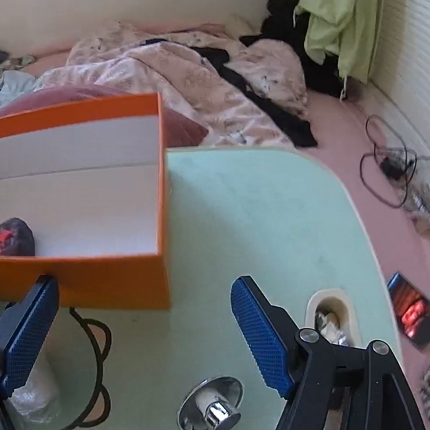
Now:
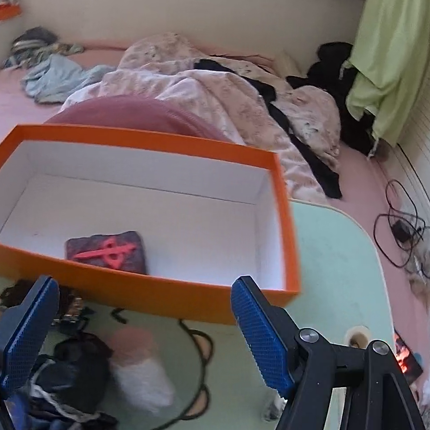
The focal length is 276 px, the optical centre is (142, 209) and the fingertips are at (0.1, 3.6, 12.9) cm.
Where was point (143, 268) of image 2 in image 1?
[18, 255]
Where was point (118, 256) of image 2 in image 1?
out of view
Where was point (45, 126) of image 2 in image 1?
out of view
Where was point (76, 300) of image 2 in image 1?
out of view
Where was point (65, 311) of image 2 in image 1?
out of view
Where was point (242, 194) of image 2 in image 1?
[144, 154]
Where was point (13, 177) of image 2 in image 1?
out of view
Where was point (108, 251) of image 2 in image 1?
out of view
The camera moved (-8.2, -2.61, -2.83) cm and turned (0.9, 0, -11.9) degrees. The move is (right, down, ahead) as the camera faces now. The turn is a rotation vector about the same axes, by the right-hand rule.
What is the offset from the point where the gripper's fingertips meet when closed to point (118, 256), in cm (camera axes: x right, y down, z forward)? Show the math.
Match in image 1: out of view, so can't triangulate
Depth by eye: about 18.5 cm
Right of the camera = (x - centre x) * depth / focal length = (118 - 142) * 18.5 / 276 = -1.6 cm
Down from the camera = (y - centre y) * depth / focal length = (256 - 209) * 18.5 / 276 = 3.2 cm
Offset = (right, down, depth) - fingertips = (-1.6, 3.2, 18.5) - (0.1, 3.6, 12.9) = (-1.7, -0.4, 5.6) cm
If I closed now, would that point be between the fingertips? no
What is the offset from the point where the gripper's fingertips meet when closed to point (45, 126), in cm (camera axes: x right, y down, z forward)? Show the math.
Match in image 1: out of view, so can't triangulate
Depth by eye: about 23.4 cm
Right of the camera: about -8.9 cm
Down from the camera: about -7.6 cm
Offset = (right, down, depth) - fingertips = (-8.9, -7.6, 23.4) - (0.1, 3.6, 12.9) = (-9.0, -11.2, 10.5) cm
If I closed now, would that point be between the fingertips? no
